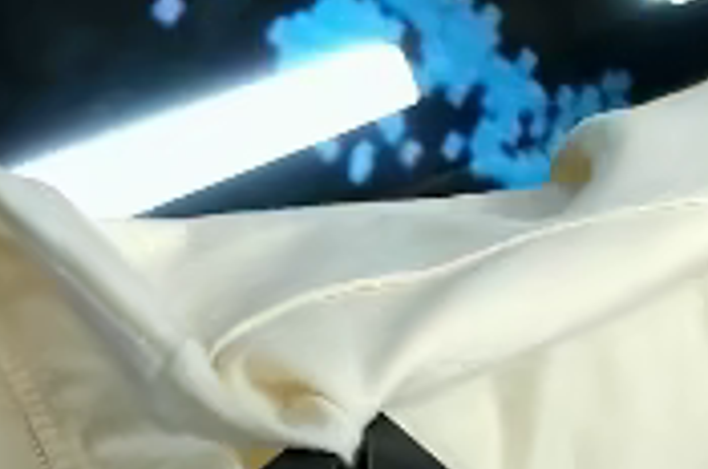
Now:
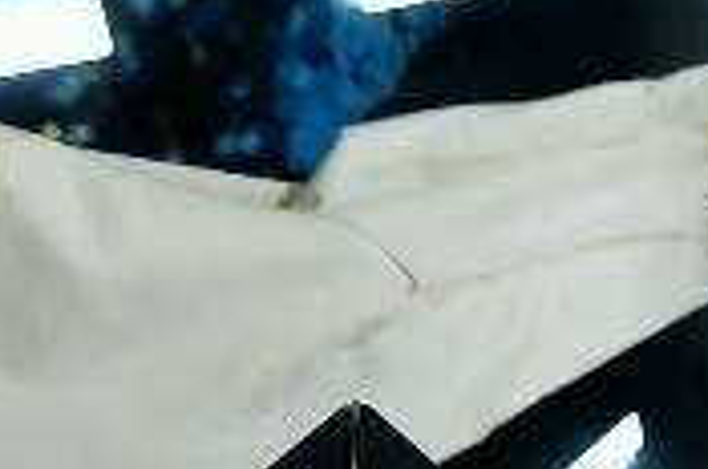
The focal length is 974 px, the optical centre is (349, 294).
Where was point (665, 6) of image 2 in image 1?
out of view
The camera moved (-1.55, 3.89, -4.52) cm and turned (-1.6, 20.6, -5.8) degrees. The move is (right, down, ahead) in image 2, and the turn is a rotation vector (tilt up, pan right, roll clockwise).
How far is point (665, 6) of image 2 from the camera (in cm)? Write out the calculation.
Match in image 1: out of view, so can't triangulate
Depth by eye ≈ 64.3 cm
